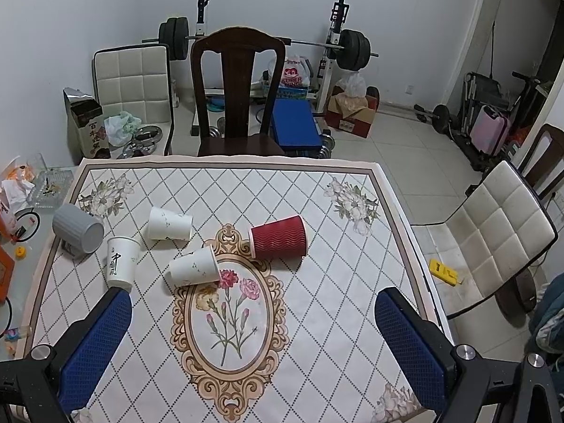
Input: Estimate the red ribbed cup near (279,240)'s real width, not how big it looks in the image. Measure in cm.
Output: 7.7 centimetres
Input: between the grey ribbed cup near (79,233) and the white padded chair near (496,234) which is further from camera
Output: The white padded chair
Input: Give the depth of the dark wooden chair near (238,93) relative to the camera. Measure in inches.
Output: 49.3 inches
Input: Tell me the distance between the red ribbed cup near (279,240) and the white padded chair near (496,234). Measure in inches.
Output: 35.7 inches
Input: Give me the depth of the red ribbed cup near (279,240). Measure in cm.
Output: 55.1 centimetres
